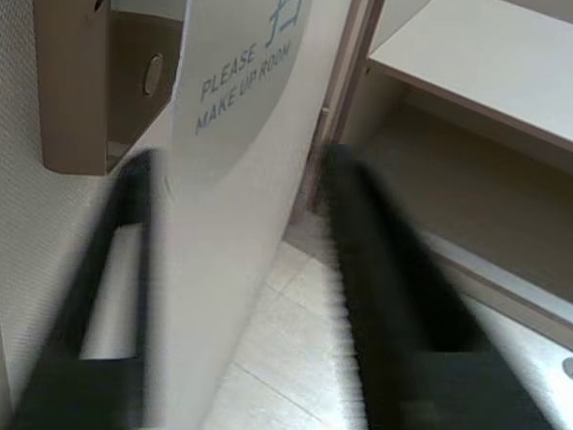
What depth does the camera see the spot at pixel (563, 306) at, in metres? 1.259 metres
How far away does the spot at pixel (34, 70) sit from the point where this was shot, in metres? 0.165 metres
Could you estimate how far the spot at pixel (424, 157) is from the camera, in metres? 1.440 metres
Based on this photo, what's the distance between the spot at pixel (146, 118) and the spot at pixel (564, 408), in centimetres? 115.2 centimetres
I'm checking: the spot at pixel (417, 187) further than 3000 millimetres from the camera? no
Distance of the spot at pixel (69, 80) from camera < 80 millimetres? no
